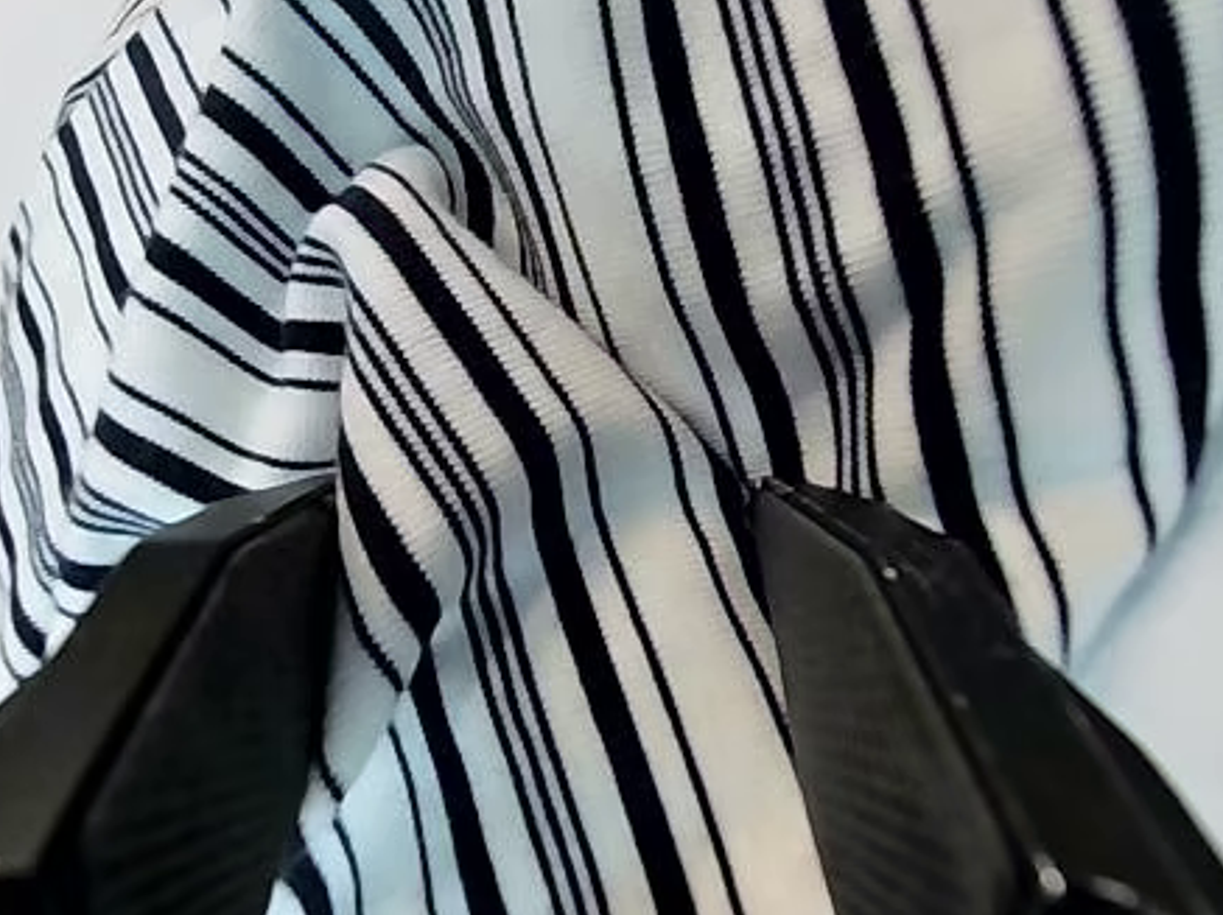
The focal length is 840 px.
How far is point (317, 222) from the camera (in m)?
0.096
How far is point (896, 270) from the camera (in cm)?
9.4
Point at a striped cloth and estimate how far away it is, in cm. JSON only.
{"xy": [681, 121], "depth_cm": 10.0}
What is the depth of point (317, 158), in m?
0.115
